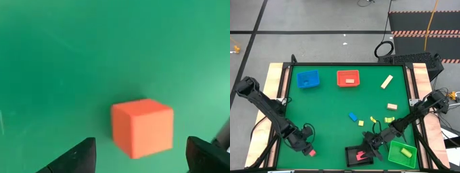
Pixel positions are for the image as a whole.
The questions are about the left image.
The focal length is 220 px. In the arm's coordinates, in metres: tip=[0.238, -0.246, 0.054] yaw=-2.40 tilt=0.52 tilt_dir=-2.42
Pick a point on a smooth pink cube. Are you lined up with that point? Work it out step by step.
Smooth pink cube: at (143, 127)
Going straight down, the gripper lands at: (96, 112)
Gap right in the image ≈ 0.016 m
Gap up in the image ≈ -0.001 m
Image right, in the arm's axes = (cos(yaw), sin(yaw)) = (cos(-2.40), sin(-2.40)) = (-0.737, -0.675)
Image up, in the arm's axes = (-sin(yaw), cos(yaw)) = (0.675, -0.737)
Move = gap right × image right + gap up × image up = 0.016 × (-0.737, -0.675) + (-0.001) × (0.675, -0.737) = (-0.012, -0.010) m
Target = tip + move = (0.238, -0.246) + (-0.012, -0.010) = (0.226, -0.256) m
Length of the move = √((-0.012)² + (-0.010)²) = 0.016 m
Lined up (within 0.02 m)? 0.016 < 0.02, so yes
